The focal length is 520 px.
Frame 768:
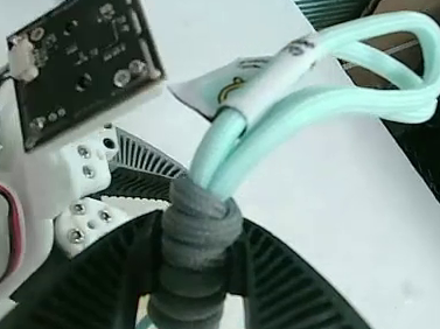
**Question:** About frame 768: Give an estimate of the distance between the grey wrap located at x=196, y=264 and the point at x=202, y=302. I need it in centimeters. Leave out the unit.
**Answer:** 1.2

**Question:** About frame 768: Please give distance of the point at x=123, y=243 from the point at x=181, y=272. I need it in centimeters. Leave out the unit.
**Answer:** 1.6

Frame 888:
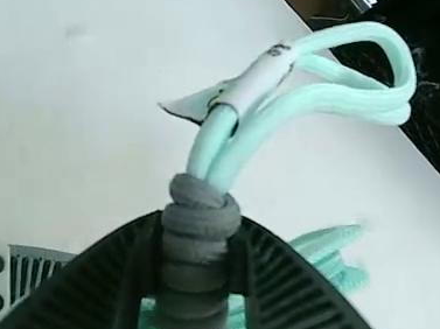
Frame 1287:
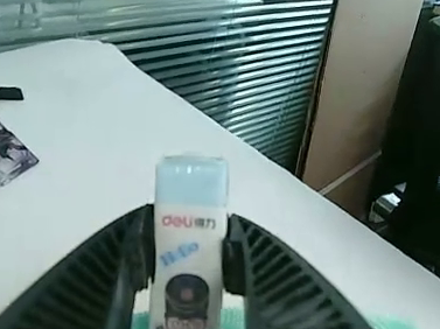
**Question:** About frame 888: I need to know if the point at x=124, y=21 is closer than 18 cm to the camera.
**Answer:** No

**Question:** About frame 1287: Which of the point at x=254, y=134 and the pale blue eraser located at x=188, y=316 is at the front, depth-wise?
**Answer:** pale blue eraser located at x=188, y=316

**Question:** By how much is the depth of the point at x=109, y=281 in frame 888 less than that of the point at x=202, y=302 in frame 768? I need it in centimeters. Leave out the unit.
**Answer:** 2.4

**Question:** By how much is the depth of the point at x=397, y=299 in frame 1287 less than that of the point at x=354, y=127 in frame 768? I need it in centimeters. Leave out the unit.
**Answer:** 10.1

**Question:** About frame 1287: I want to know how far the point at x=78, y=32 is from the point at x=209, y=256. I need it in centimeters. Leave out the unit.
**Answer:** 70.5

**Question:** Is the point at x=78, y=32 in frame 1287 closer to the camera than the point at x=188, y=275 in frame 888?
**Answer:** No

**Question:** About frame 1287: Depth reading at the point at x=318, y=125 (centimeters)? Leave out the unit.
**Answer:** 118.2

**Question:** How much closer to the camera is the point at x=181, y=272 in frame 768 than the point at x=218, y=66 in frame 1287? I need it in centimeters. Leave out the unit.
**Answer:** 88.1

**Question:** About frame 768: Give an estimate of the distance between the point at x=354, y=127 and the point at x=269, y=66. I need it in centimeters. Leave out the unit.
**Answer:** 44.3

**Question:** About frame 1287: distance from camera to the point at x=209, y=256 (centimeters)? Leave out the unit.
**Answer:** 12.9

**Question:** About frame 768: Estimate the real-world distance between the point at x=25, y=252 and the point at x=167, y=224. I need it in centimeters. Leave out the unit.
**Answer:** 8.5

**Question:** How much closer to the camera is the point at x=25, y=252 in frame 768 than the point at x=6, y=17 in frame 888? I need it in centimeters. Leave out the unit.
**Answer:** 21.2

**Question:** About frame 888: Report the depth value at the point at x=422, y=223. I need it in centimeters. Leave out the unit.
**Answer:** 44.2

